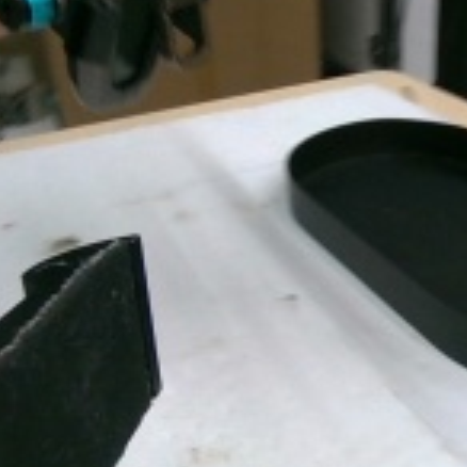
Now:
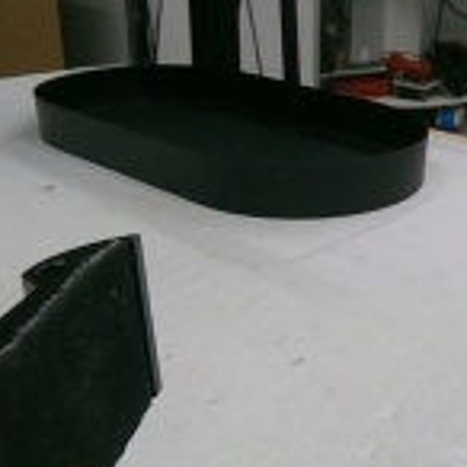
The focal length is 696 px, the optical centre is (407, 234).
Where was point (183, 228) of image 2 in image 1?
[417, 391]
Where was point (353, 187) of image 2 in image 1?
out of view
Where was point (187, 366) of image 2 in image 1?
out of view
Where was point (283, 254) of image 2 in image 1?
out of view
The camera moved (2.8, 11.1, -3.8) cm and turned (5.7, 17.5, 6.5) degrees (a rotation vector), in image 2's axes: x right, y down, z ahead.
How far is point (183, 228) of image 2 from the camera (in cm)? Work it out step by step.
Match in image 1: (417, 391)
Lens distortion: small
Without the rotation = (417, 391) rotated by (-5.7, -17.5, -6.5) degrees = (220, 484)
Shift in y = 484 - 228 = 256 px
Pixels from centre = 484 - 234 = 250 px
Depth = (focal length × move down - pixels from centre × move ahead) / shift = (696 × 11.1 - 250 × (-3.8)) / 256 = (7725.6 - (-950)) / 256 = 8675.6 / 256 = 33.9 cm
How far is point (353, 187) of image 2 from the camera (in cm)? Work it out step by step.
Match in image 1: out of view, so can't triangulate
Estimated depth ≈ 35.9 cm
